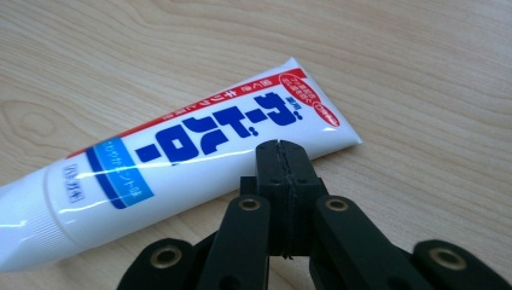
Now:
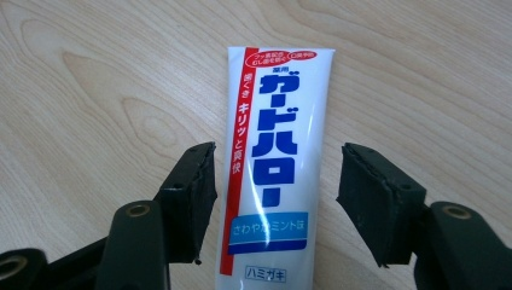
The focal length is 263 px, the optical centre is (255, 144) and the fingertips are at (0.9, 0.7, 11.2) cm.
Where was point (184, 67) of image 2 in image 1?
[64, 66]
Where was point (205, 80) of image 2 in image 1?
[85, 73]
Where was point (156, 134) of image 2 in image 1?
[34, 127]
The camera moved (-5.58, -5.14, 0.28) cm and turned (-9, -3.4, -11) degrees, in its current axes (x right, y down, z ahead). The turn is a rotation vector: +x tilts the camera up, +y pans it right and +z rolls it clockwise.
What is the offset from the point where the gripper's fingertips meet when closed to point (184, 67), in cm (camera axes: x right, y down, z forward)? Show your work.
Same point in image 1: (64, 66)
Lens distortion: small
With the camera's turn undone = (64, 66) rotated by (9, 3.4, 11) degrees = (97, -13)
Disparity in x = 97 - 184 = -87 px
Pixels from centre = 97 - 255 = -158 px
Depth = (focal length * move right - pixels from centre * move ahead) / disparity = (263 * (-5.58) - (-158) * 0.28) / (-87) = (-1467.54 - (-44.24)) / (-87) = -1423.3 / (-87) = 16.4 cm
Right of the camera = (x - centre x) * depth / focal length = (184 - 255) * 16.4 / 263 = -4.4 cm
Down from the camera = (y - centre y) * depth / focal length = (67 - 144) * 16.4 / 263 = -4.8 cm
Offset = (right, down, depth) - fingertips = (-4.4, -4.8, 16.4) - (0.9, 0.7, 11.2) = (-5.3, -5.5, 5.2) cm
Is that point where the fingertips would close? no
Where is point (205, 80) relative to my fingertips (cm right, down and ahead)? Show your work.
Same point in image 1: (85, 73)
Lens distortion: small
With the camera's turn undone = (85, 73) rotated by (9, 3.4, 11) degrees = (117, -2)
Disparity in x = 117 - 205 = -88 px
Pixels from centre = 117 - 255 = -138 px
Depth = (focal length * move right - pixels from centre * move ahead) / disparity = (263 * (-5.58) - (-138) * 0.28) / (-88) = (-1467.54 - (-38.64)) / (-88) = -1428.9 / (-88) = 16.2 cm
Right of the camera = (x - centre x) * depth / focal length = (205 - 255) * 16.2 / 263 = -3.1 cm
Down from the camera = (y - centre y) * depth / focal length = (80 - 144) * 16.2 / 263 = -3.9 cm
Offset = (right, down, depth) - fingertips = (-3.1, -3.9, 16.2) - (0.9, 0.7, 11.2) = (-4.0, -4.6, 5.0) cm
Is that point where the fingertips would close? no
